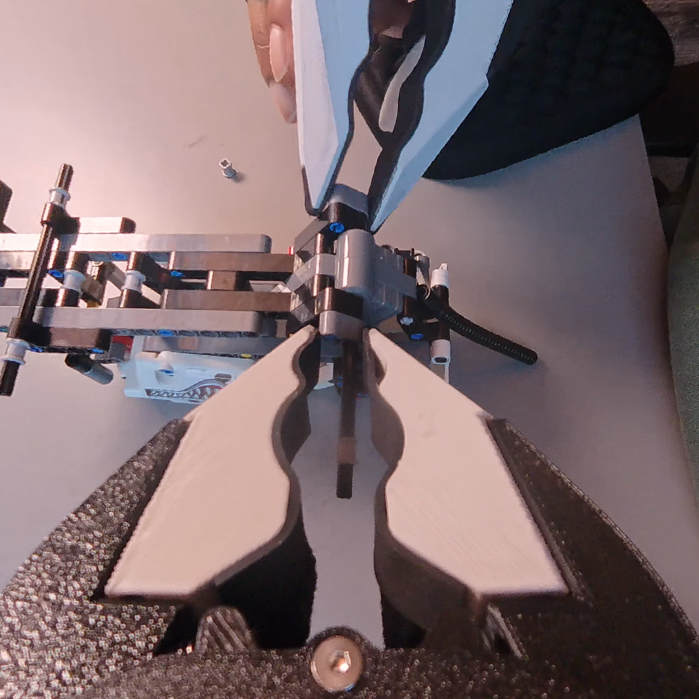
The distance from the camera to the point at column 137, row 73 is 31.0 centimetres.
The range from the camera to the thin black axle seen at column 345, row 425 is 14.1 centimetres.
Measured from the camera, the black ribbed hose seen at column 486, row 338 is 19.8 centimetres away.
Looking at the point at column 37, row 343 and the point at column 281, row 392, what sits nearer the lens is the point at column 281, row 392.
Along the camera's viewing axis, the point at column 523, row 419 is 21.5 centimetres out.
